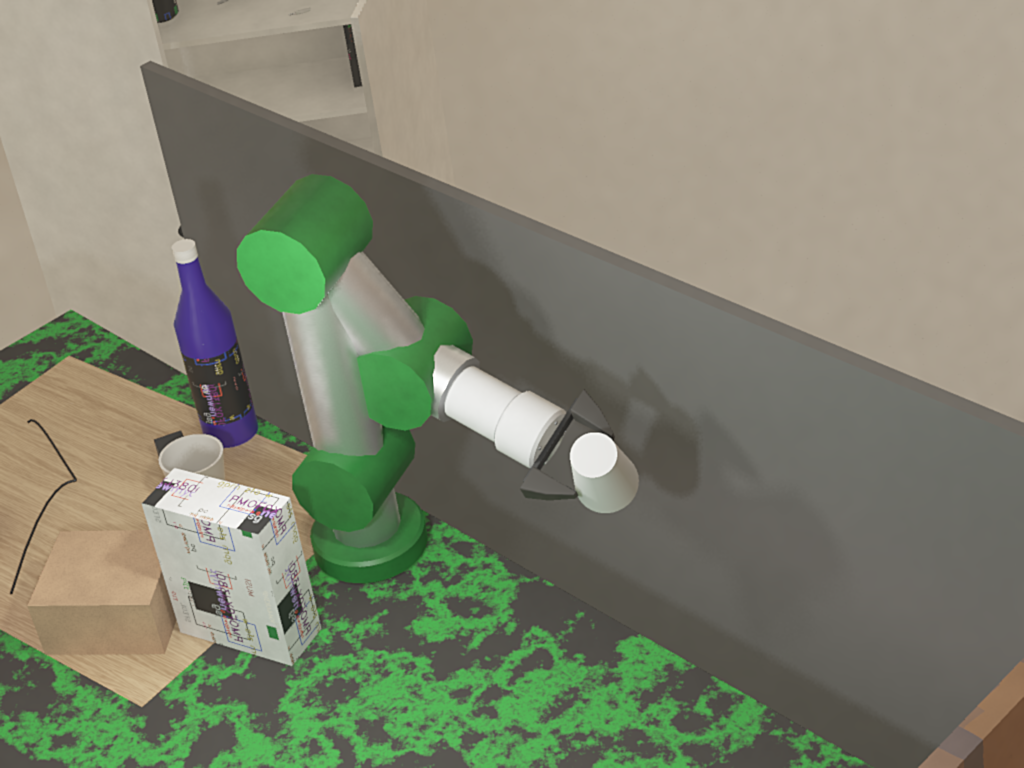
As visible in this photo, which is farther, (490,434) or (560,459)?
(560,459)

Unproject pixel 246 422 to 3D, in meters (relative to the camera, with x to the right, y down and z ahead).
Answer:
(-0.357, 0.052, 2.551)

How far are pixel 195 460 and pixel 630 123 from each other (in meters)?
2.57

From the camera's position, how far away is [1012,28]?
4984mm

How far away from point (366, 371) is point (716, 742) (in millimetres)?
571

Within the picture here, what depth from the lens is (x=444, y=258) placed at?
2507 mm

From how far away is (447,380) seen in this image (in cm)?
215.4

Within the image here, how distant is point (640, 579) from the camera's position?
256.6 centimetres

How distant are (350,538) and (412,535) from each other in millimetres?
76

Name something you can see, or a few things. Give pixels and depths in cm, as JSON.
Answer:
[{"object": "box", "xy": [102, 595], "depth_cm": 222.4}]

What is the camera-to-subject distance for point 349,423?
2.20 metres

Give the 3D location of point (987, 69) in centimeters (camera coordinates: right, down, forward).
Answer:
(120.9, -80.0, 482.5)

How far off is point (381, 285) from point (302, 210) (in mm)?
135

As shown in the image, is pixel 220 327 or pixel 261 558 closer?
pixel 261 558

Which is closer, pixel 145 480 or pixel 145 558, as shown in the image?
pixel 145 558

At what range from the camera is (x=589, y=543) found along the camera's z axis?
102.81 inches

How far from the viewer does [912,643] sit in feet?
7.28

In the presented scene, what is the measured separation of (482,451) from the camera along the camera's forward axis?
2.69 m
